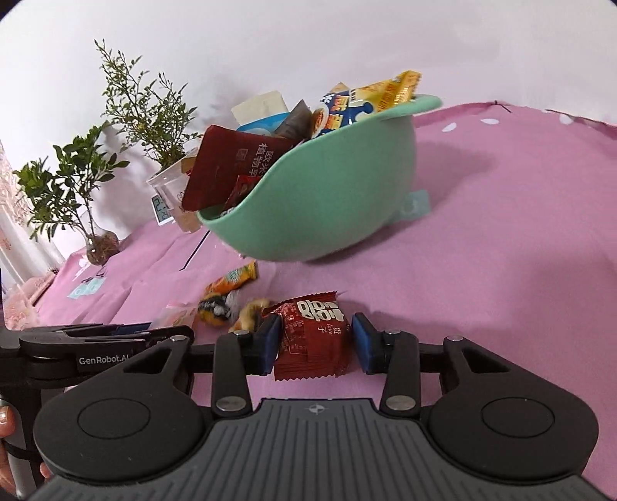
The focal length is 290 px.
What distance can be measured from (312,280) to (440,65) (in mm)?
440

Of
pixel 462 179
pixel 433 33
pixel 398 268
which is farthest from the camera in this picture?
pixel 433 33

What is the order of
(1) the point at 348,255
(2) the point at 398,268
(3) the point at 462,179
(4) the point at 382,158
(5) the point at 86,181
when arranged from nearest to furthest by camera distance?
(4) the point at 382,158
(2) the point at 398,268
(1) the point at 348,255
(3) the point at 462,179
(5) the point at 86,181

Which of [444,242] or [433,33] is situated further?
[433,33]

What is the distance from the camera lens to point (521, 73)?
34.6cm

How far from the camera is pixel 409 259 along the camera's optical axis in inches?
7.81

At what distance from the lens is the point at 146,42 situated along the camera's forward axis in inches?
15.00

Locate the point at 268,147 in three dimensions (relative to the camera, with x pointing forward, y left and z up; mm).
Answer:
(194, 34, 76)

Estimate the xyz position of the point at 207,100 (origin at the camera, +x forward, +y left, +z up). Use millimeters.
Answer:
(466, 208, 292)

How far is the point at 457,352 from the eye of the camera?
0.077 meters

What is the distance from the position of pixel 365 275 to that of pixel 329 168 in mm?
83

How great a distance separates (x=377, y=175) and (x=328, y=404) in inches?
5.91

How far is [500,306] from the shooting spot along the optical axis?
13.6 cm

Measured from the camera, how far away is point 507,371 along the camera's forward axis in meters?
0.063

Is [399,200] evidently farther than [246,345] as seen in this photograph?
Yes

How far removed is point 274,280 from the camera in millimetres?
243

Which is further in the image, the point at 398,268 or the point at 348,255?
the point at 348,255

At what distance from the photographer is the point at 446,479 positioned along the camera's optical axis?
34 mm

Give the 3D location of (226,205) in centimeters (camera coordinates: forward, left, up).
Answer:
(18.9, 6.2, 3.2)

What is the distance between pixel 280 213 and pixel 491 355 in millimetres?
133

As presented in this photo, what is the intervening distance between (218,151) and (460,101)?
0.457 m

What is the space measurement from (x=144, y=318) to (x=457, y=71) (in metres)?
0.602

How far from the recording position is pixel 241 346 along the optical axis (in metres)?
0.094
